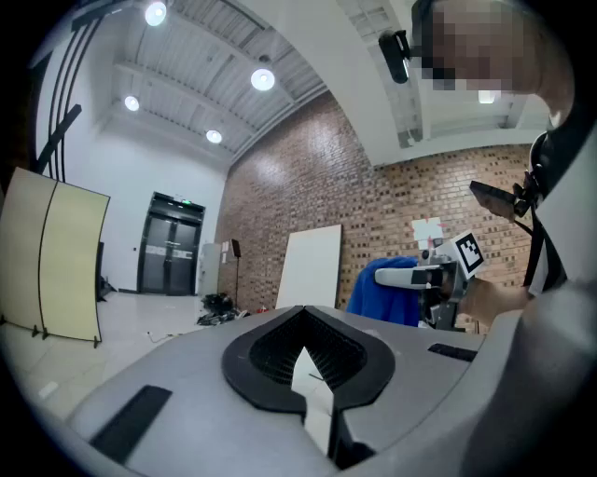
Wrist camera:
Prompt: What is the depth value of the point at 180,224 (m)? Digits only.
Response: 4.02

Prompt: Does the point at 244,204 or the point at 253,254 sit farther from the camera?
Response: point at 244,204

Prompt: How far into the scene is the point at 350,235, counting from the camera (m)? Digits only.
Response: 1.72

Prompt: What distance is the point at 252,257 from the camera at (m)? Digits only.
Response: 2.96

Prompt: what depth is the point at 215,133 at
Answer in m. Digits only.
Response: 3.56

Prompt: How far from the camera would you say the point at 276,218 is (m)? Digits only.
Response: 2.69

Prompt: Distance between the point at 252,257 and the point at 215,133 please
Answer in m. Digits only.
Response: 4.26

